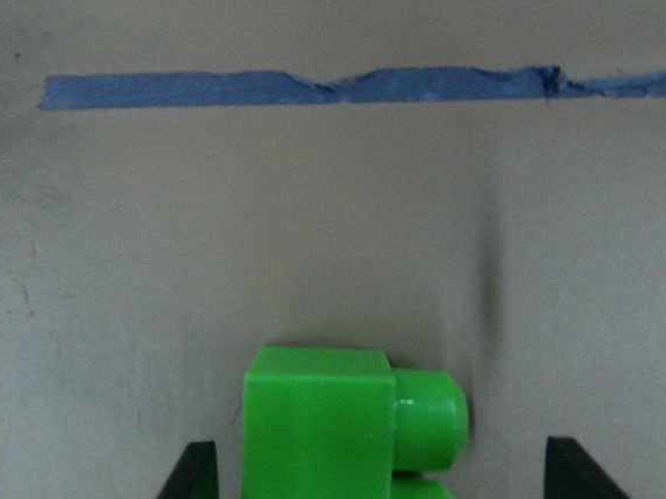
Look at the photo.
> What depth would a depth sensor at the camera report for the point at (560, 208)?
16.0 centimetres
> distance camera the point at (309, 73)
15.9 centimetres
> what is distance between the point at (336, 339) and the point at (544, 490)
7.1 centimetres
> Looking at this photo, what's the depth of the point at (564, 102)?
15.8 centimetres
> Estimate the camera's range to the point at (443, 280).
16.1 centimetres
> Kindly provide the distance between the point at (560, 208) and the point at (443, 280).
4.1 centimetres
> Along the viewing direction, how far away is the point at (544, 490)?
14.4 centimetres
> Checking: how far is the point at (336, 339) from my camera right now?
16.3 centimetres
